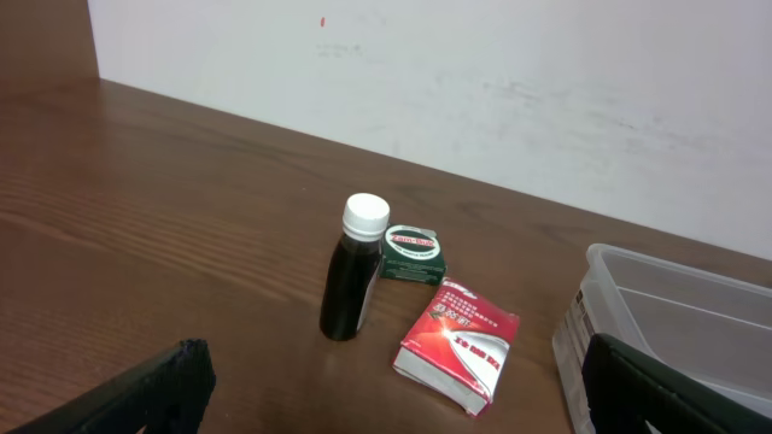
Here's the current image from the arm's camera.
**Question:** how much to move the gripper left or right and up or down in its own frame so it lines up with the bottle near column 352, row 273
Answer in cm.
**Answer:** The in-plane displacement from the gripper axis to the bottle near column 352, row 273 amounts to 2.5 cm to the left and 7.9 cm down.

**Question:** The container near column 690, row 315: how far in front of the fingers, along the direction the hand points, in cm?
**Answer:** About 17.7 cm.

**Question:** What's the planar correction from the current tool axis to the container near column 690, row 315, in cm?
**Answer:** Go 24.4 cm to the right and 13.7 cm down.

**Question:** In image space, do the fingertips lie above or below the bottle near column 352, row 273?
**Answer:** The fingertips appear below the bottle near column 352, row 273 in the frame.

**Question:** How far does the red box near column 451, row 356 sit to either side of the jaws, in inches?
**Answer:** That's 1.7 in to the right.

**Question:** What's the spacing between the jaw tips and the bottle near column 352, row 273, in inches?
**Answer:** roughly 6.8 in

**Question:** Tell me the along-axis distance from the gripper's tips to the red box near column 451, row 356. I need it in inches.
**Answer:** About 5.1 in along the axis.

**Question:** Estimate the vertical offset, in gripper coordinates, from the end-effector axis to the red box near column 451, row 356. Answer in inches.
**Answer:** In the gripper's own frame, the vertical correction needed to align with the red box near column 451, row 356 is 5.2 in down.

